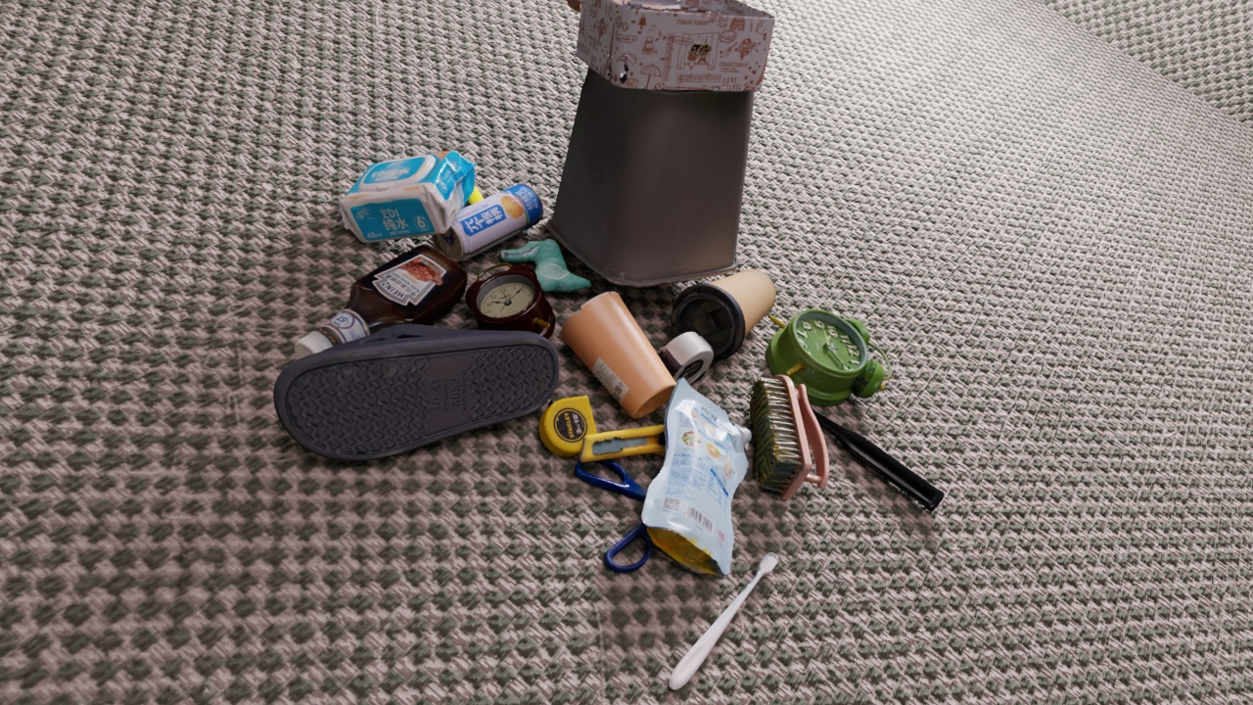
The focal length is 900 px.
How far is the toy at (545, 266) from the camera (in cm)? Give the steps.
Opposite edges: (500, 252), (590, 285)
True span across the view ≈ 11.1 cm
Span in the image = √((590 - 500)² + (285 - 252)²) = 96 px
Depth = focal length · true span / span in the image = 900 · 11.1 / 96 = 104.1 cm
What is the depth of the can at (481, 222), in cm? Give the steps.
Opposite edges: (436, 248), (538, 195)
True span across the view ≈ 13.2 cm
Span in the image = √((538 - 436)² + (248 - 195)²) = 115 px
Depth = focal length · true span / span in the image = 900 · 13.2 / 115 = 103.3 cm
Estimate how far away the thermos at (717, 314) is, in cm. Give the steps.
Opposite edges: (774, 283), (713, 357)
True span across the view ≈ 11.2 cm
Span in the image = √((774 - 713)² + (357 - 283)²) = 96 px
Depth = focal length · true span / span in the image = 900 · 11.2 / 96 = 105.0 cm
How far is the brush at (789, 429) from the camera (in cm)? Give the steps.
Opposite edges: (761, 377), (790, 498)
True span across the view ≈ 13.4 cm
Span in the image = √((790 - 761)² + (498 - 377)²) = 124 px
Depth = focal length · true span / span in the image = 900 · 13.4 / 124 = 97.3 cm
